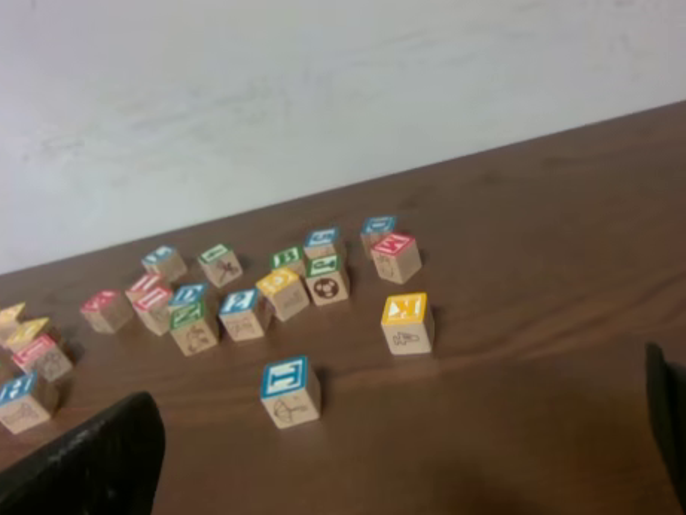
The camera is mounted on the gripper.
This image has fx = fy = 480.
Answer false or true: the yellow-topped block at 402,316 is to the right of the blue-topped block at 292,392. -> True
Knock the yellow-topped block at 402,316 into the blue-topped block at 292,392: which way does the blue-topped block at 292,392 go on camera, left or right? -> Left
